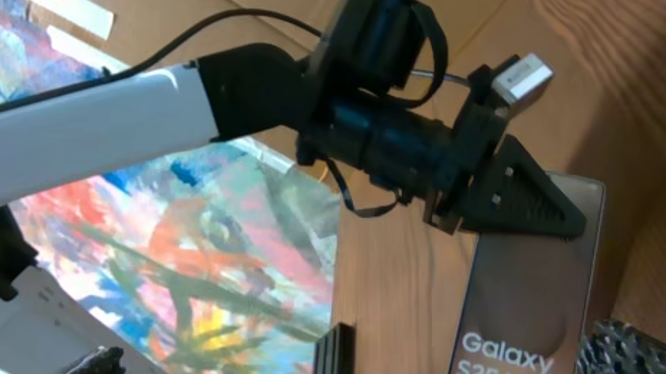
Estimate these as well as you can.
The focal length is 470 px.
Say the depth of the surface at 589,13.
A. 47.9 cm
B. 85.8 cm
A. 47.9 cm
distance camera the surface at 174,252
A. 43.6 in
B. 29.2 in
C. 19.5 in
A. 43.6 in
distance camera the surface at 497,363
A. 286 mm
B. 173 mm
A. 286 mm
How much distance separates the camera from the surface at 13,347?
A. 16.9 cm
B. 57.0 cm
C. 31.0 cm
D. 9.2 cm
C. 31.0 cm
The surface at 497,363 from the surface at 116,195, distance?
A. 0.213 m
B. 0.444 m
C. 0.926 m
C. 0.926 m
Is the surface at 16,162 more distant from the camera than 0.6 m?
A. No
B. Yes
A. No
